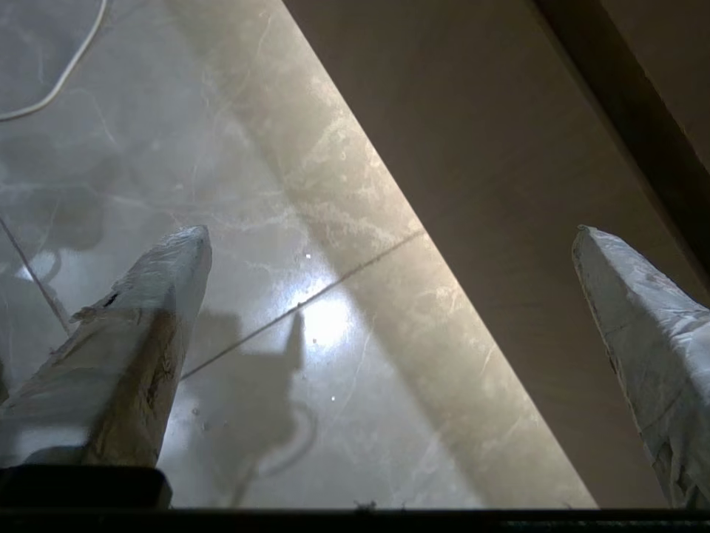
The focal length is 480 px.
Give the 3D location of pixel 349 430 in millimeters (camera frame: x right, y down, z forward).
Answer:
(-6, 215, 627)

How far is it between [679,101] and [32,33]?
29.32 inches

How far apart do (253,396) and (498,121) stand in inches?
18.60

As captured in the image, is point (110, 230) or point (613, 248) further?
point (110, 230)

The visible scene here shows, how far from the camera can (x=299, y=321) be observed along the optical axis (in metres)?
0.635

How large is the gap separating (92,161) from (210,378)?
31.9cm

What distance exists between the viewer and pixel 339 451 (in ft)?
2.043

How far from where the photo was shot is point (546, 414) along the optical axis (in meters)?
0.454

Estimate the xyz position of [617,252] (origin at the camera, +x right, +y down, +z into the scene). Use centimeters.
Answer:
(6.5, -0.4, 11.8)

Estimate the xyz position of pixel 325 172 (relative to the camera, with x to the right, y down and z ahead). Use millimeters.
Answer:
(-40, -130, 663)

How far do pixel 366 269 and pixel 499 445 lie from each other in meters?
0.302

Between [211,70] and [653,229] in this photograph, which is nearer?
[653,229]

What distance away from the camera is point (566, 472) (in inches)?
26.21

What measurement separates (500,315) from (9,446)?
40.1 centimetres

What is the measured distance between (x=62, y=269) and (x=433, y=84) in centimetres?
52.1

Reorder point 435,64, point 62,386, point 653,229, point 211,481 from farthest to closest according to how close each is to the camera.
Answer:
point 211,481
point 435,64
point 653,229
point 62,386

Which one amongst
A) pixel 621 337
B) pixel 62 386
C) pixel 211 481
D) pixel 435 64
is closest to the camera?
pixel 62 386

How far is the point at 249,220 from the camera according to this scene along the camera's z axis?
0.642 metres

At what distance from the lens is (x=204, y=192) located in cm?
63.7

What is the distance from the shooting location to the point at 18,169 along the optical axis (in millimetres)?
606

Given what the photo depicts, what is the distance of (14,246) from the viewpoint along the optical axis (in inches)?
23.44

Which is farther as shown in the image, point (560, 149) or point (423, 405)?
point (423, 405)

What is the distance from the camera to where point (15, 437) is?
7.0cm
